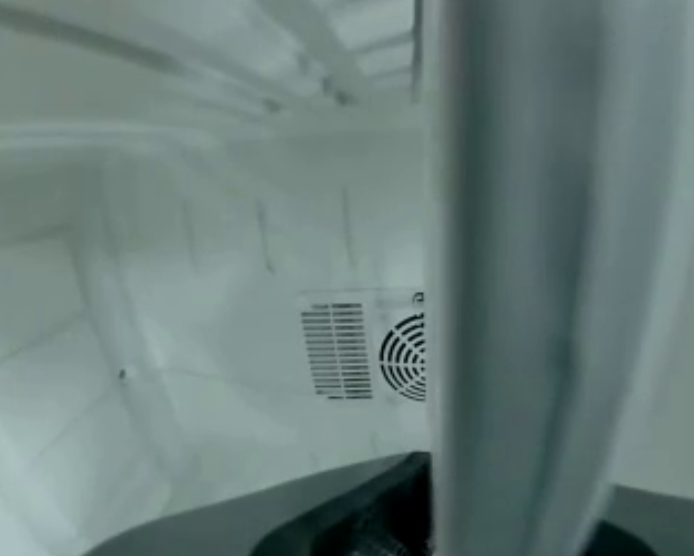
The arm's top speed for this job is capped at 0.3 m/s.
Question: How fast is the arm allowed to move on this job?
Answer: The arm may move at up to 0.3 m/s.

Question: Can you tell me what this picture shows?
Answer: It shows a pale, enclosed interior with slotted and circular openings on the back wall, a blurry upright panel on the right, and dark gripper parts along the bottom.

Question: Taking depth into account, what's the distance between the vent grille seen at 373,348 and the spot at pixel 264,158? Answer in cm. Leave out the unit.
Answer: 15.6

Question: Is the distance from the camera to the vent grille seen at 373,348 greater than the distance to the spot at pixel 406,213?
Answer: Yes

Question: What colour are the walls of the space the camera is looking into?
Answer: Pale greenish white

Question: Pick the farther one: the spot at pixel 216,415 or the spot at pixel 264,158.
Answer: spot at pixel 216,415

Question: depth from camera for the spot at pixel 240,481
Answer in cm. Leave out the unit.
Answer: 32.8

